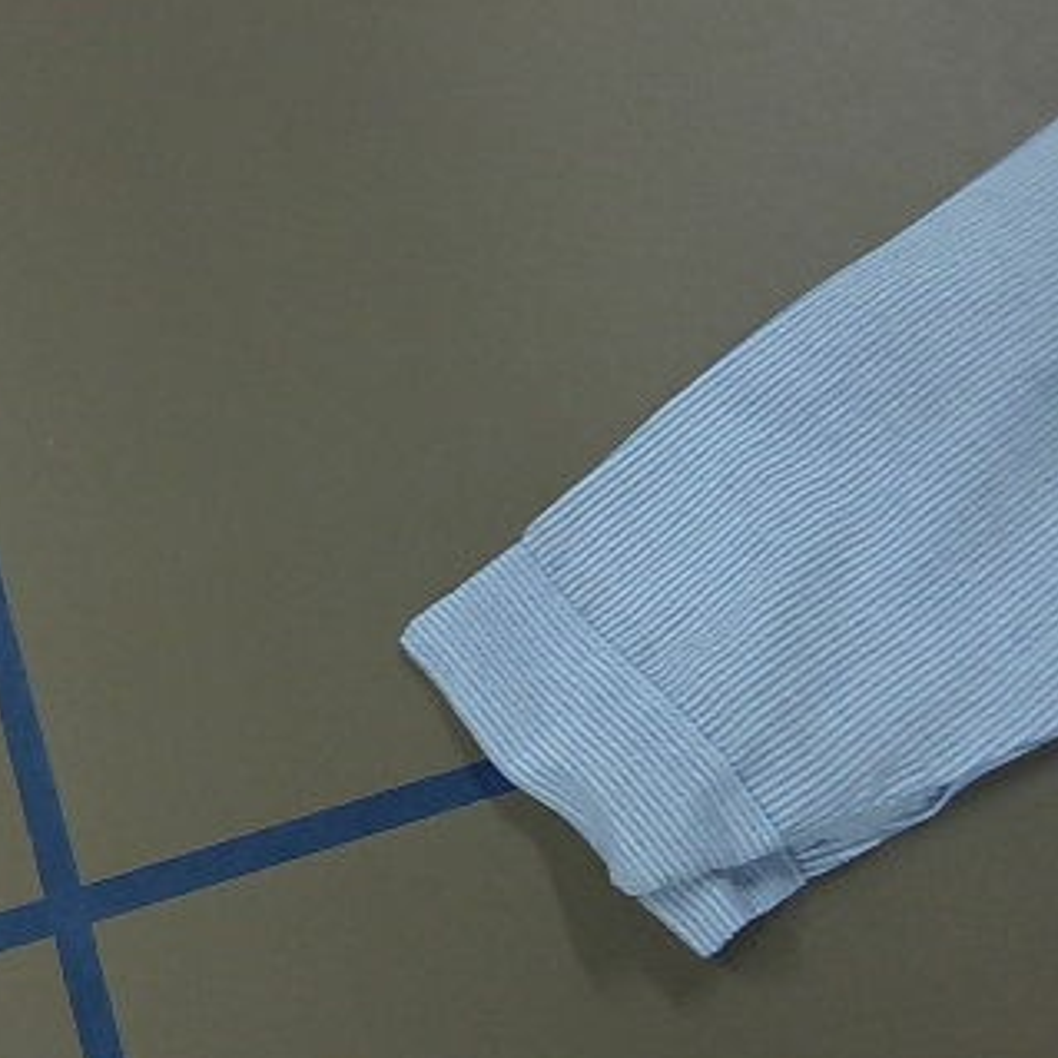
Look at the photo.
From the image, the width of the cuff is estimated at 0.041 metres.
